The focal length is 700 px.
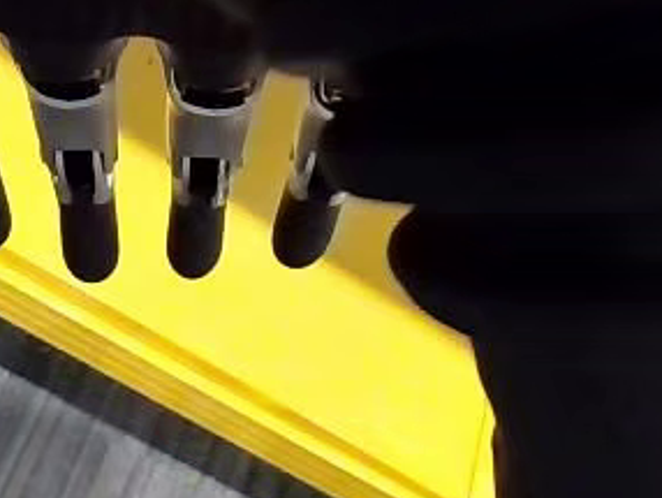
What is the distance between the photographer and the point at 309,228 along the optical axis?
6.78 inches

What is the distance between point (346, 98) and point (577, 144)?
23 mm

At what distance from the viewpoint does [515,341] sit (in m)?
0.076

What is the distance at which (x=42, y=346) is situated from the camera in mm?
579

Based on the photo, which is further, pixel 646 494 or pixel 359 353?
pixel 359 353

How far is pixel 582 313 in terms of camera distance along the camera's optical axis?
0.070 meters

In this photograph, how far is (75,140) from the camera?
144 millimetres

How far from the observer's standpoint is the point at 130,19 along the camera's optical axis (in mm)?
86

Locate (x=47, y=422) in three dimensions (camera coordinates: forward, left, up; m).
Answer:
(0.552, 0.240, -0.145)

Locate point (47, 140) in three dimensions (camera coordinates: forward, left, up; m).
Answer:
(0.143, 0.059, 0.022)

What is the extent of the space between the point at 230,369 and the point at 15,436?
0.244 meters

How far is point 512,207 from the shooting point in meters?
0.068

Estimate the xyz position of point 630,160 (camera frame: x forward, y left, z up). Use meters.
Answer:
(0.061, -0.023, 0.006)

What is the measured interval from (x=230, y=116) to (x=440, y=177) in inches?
3.12

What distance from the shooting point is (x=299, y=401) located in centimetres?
43.2

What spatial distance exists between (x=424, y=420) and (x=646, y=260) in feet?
1.383

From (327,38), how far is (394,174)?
1.4 centimetres

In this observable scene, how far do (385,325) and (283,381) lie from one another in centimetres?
9.3

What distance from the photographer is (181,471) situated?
0.593m
